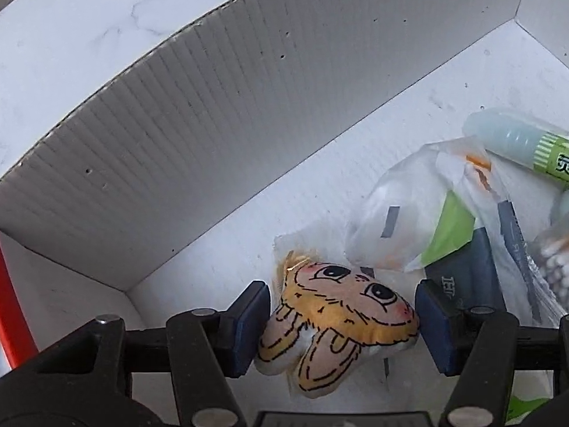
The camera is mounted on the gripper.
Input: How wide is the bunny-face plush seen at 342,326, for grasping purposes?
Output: About 4.0 centimeters, judging by the image.
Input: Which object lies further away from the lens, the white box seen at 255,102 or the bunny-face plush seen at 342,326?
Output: The white box is further.
